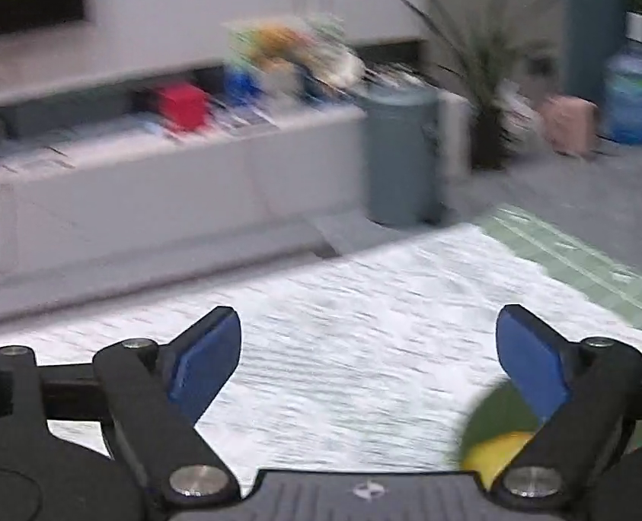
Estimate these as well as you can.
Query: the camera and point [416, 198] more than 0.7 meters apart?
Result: yes
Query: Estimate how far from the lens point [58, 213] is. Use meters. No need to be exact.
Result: ~1.5 meters
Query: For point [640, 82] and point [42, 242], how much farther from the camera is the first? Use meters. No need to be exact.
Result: ~0.5 meters
